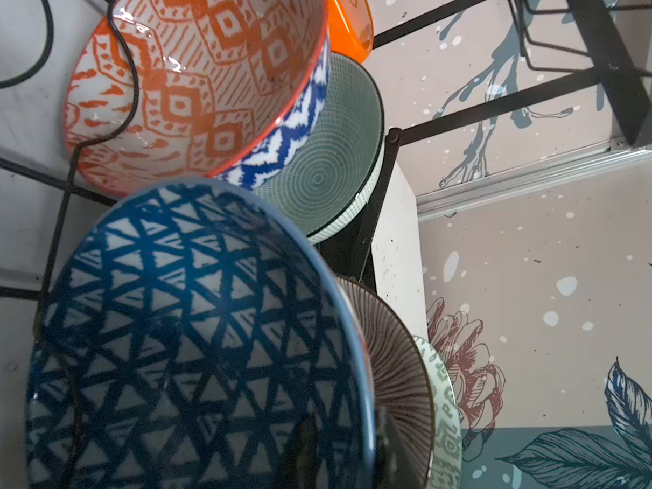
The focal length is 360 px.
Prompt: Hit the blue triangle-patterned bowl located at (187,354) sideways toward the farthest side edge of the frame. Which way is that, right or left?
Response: Right.

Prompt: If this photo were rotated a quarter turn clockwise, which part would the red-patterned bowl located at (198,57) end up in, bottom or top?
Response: Top.

